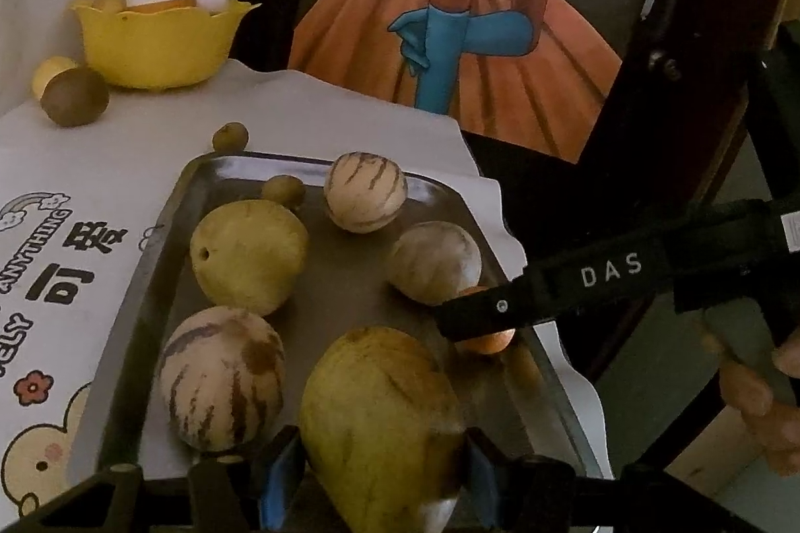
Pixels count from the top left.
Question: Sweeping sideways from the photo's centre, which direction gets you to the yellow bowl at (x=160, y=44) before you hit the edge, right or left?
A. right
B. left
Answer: B

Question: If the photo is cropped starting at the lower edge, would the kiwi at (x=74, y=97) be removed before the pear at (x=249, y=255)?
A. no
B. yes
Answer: A

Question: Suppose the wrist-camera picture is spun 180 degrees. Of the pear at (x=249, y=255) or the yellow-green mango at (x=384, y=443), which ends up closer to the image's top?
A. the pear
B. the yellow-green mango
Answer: B

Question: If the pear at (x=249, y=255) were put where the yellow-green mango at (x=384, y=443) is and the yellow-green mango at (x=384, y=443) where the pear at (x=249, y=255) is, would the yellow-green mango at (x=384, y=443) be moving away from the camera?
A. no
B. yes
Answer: B

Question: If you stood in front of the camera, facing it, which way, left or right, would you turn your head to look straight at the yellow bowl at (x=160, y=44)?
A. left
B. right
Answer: B

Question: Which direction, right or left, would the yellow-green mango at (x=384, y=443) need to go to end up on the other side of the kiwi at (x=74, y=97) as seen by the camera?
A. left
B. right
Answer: A

